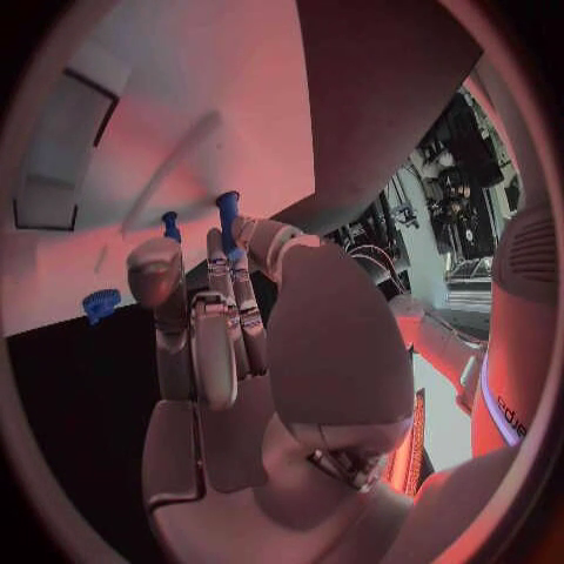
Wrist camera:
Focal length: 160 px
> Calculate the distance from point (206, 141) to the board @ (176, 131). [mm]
19 millimetres
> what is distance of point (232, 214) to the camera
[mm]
118 millimetres
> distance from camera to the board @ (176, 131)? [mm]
57 millimetres
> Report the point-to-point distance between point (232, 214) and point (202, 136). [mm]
54 millimetres
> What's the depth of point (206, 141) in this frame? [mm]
73 millimetres
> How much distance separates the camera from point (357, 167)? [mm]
187 millimetres
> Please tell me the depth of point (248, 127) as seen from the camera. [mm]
80 millimetres
